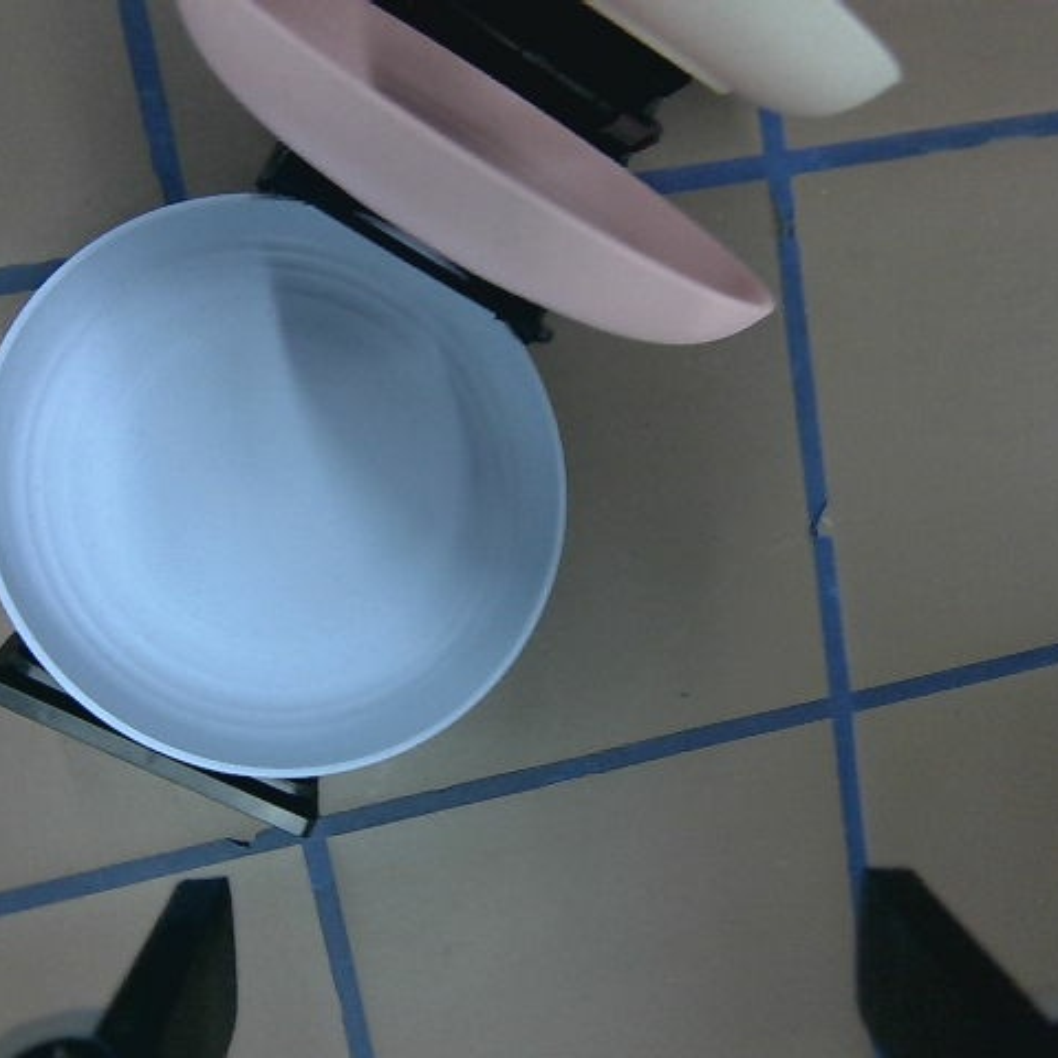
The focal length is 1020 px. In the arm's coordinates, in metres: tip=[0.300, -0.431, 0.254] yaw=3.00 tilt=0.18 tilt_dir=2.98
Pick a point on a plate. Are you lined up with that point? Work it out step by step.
Plate: pixel (267, 463)
Where the gripper would land: (388, 621)
Gap right in the picture ≈ -0.042 m
Gap up in the picture ≈ 0.059 m
Picture right, in the arm's axes = (cos(yaw), sin(yaw)) = (cos(3.00), sin(3.00)) = (-0.990, 0.141)
Picture up, in the arm's axes = (-sin(yaw), cos(yaw)) = (-0.141, -0.990)
Move = gap right × picture right + gap up × picture up = -0.042 × (-0.990, 0.141) + 0.059 × (-0.141, -0.990) = (0.033, -0.064) m
Goal = tip + move = (0.300, -0.431) + (0.033, -0.064) = (0.333, -0.495) m
Length of the move = √(0.033² + (-0.064)²) = 0.072 m
Lined up (within 0.02 m)? 0.072 ≥ 0.02, so no
